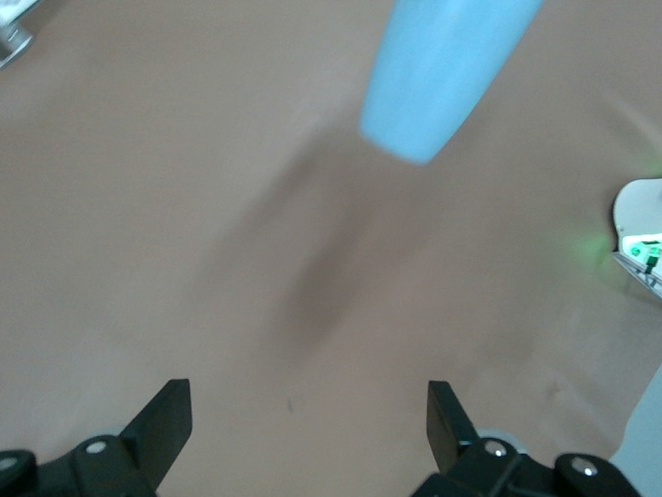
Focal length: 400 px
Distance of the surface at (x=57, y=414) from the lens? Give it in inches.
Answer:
21.7 inches.
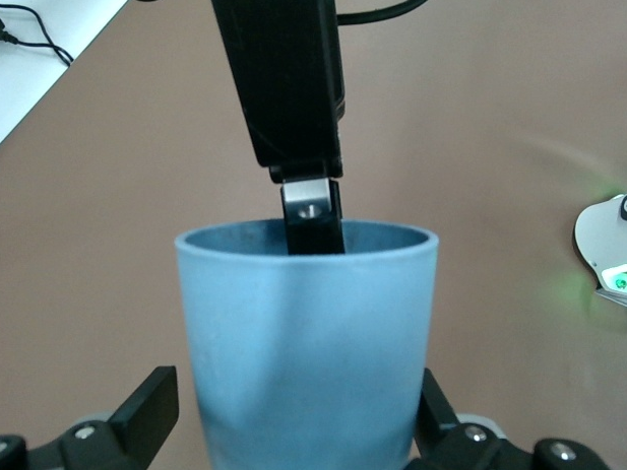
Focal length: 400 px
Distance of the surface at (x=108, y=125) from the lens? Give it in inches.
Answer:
26.1 inches.
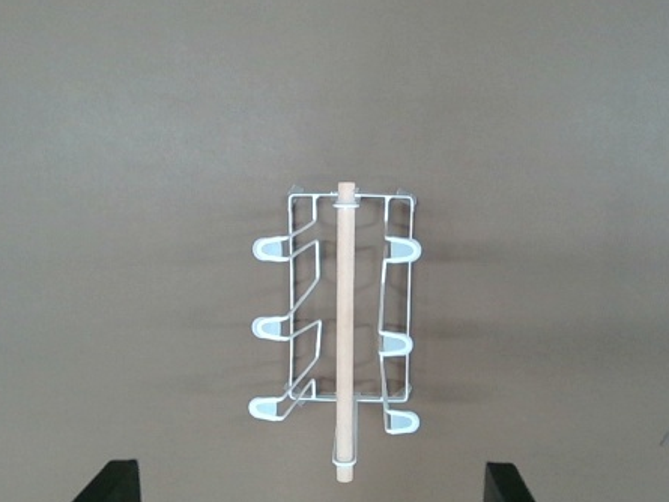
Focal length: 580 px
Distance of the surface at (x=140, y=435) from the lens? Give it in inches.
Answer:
26.6 inches.
